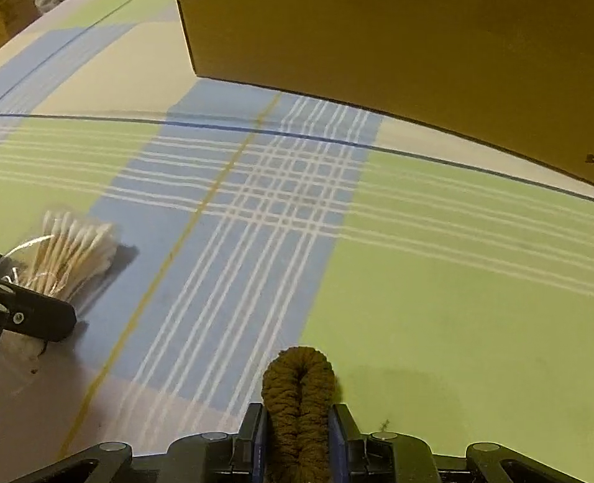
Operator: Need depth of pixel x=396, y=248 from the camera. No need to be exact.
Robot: 9 in
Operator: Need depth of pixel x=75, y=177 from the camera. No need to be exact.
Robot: 11 in
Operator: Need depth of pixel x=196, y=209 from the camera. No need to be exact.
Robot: 10 in
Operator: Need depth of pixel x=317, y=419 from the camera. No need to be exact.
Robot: 5 in
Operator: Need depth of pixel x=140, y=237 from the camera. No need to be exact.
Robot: 9 in
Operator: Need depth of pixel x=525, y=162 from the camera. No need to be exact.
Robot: 10 in
